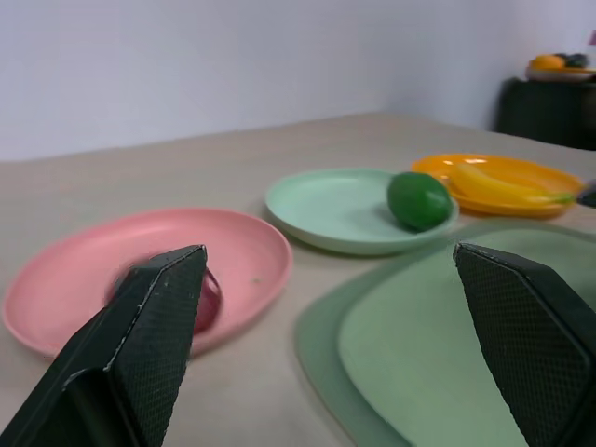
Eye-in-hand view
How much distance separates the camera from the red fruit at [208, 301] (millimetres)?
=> 234 millimetres or so.
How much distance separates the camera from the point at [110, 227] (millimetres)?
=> 341 millimetres or so.
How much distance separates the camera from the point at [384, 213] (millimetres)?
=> 394 millimetres or so.
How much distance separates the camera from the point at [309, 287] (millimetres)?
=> 276 millimetres or so.
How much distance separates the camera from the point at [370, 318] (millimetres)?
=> 242 millimetres or so.
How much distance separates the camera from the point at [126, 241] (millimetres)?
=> 340 millimetres or so.
